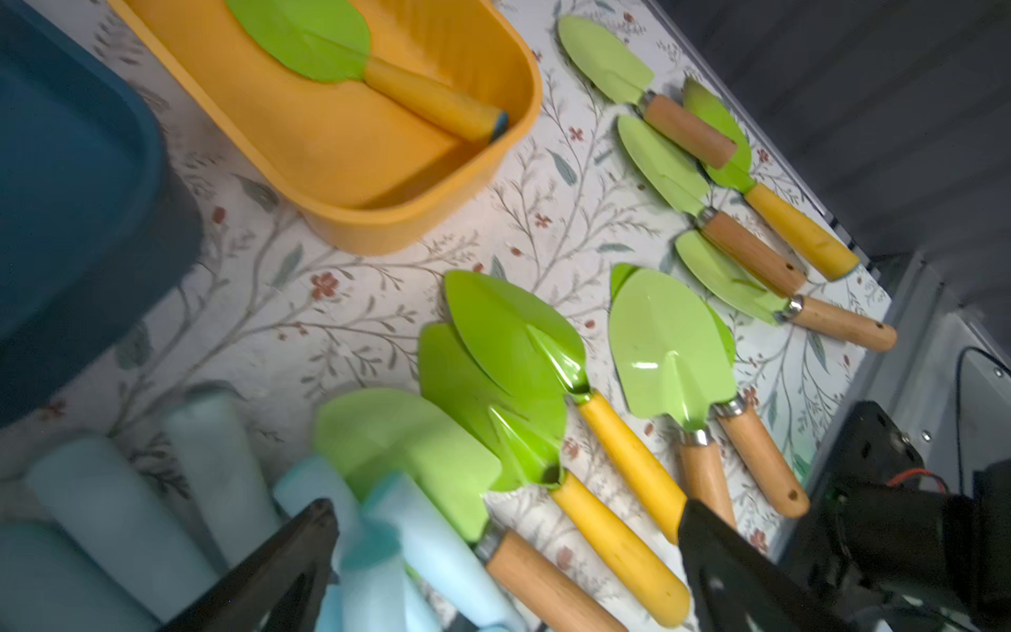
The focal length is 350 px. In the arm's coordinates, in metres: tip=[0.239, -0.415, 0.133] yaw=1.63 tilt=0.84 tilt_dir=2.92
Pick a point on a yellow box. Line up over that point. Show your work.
Yellow box: at (374, 172)
Going straight down, the gripper lands at: (447, 480)
Gap right in the image ~ -0.057 m
Gap up in the image ~ 0.176 m
Image right, in the arm's axes = (cos(yaw), sin(yaw)) = (cos(1.63), sin(1.63)) = (-0.059, 0.998)
Image up, in the arm's axes = (-sin(yaw), cos(yaw)) = (-0.998, -0.059)
Move = gap right * image right + gap up * image up = -0.057 * (-0.059, 0.998) + 0.176 * (-0.998, -0.059) = (-0.172, -0.067) m
New position = tip + move = (0.239, -0.415) + (-0.172, -0.067) = (0.067, -0.482) m
Distance to move = sqrt((-0.172)**2 + (-0.067)**2) = 0.185 m
Lined up before moving (within 0.02 m)? 0.185 >= 0.02, so no
